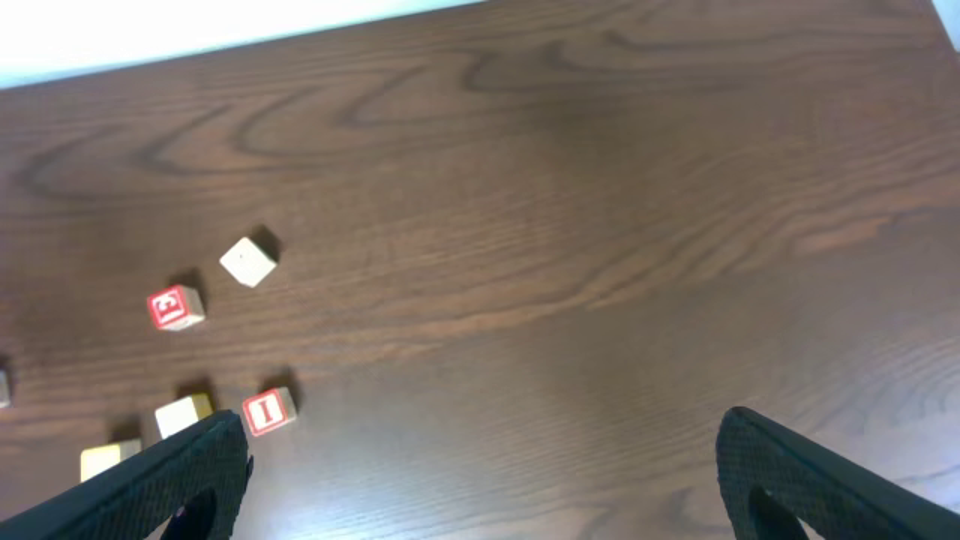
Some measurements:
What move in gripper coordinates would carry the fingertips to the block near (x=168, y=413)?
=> 25.9 cm left; 20.8 cm down; 24.4 cm forward
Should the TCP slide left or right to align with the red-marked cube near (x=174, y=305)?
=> Left
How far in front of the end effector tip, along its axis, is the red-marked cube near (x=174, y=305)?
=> ~29.6 cm
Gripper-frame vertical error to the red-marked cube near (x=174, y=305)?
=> 13.3 cm down
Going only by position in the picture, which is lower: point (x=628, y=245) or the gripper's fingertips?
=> The gripper's fingertips
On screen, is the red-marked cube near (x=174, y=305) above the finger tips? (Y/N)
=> Y
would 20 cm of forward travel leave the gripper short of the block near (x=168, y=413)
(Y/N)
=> Y
